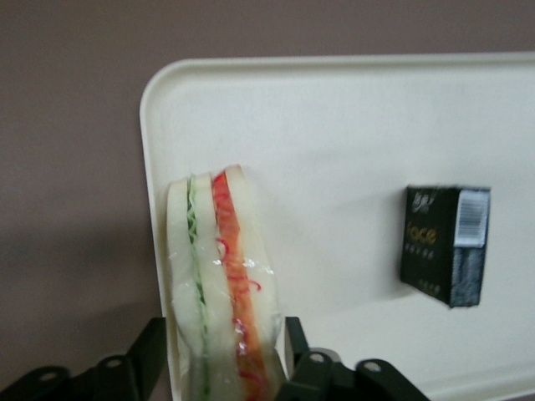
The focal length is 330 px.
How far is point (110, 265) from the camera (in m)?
0.213
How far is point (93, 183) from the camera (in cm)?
20.8
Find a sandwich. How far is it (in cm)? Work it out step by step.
Location: (224, 285)
Endpoints: (171, 292), (275, 280)
Size in the image = √((275 - 171)² + (292 - 280)²) = 105 px
True size ≈ 4.9 cm
Distance = focal length · true size / size in the image = 330 · 4.9 / 105 = 15.4 cm
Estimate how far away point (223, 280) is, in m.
0.150
